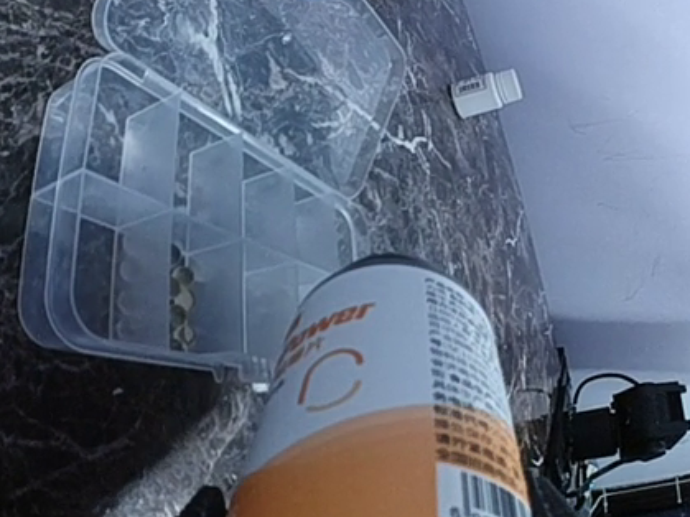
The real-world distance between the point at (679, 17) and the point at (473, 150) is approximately 0.457 m.
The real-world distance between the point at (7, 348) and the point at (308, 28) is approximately 0.203 m.
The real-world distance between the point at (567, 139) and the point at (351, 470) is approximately 0.797 m.
